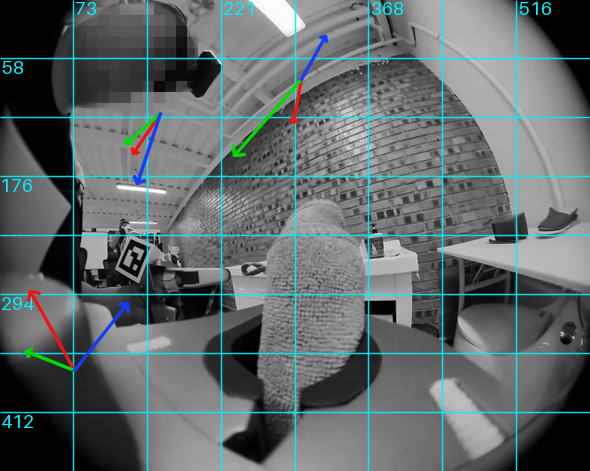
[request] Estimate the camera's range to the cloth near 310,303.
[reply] Approx. 0.06 m.
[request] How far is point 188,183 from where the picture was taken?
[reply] Approx. 3.34 m.
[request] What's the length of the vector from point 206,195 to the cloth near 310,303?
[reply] Approx. 3.01 m.
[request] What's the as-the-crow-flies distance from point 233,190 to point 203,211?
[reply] Approx. 1.23 m.
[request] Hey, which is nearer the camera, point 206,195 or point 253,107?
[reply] Point 253,107.
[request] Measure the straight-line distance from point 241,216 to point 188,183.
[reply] Approx. 3.24 m.
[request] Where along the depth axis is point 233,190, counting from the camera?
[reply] Approx. 1.78 m.
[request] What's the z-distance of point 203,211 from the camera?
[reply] Approx. 2.47 m.
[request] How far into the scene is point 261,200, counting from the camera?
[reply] Approx. 1.43 m.
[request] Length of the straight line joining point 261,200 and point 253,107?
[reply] Approx. 1.47 m.
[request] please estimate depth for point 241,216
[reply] Approx. 1.65 m.
